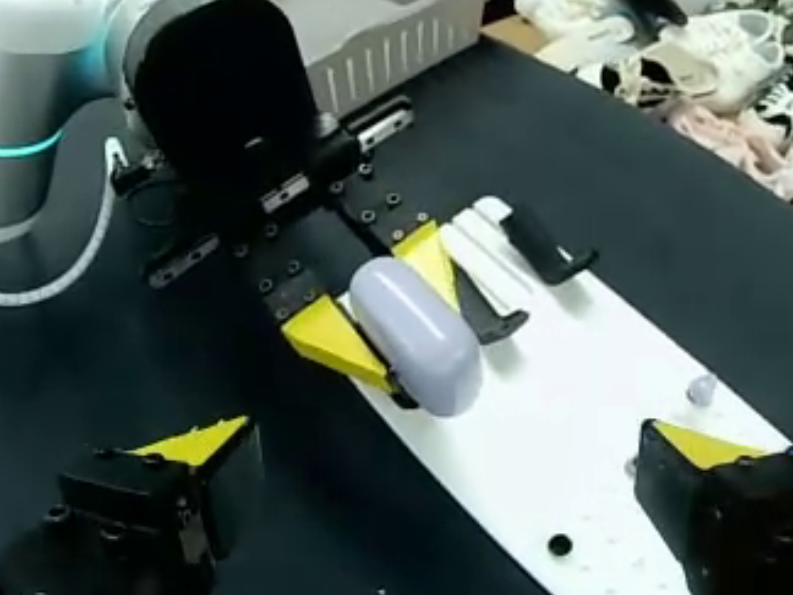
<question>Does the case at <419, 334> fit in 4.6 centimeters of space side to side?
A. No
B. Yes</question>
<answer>B. Yes</answer>
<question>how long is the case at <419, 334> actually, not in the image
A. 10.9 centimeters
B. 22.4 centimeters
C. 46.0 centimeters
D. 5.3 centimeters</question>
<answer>D. 5.3 centimeters</answer>
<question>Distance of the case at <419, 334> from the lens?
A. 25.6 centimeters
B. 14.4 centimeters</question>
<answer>B. 14.4 centimeters</answer>
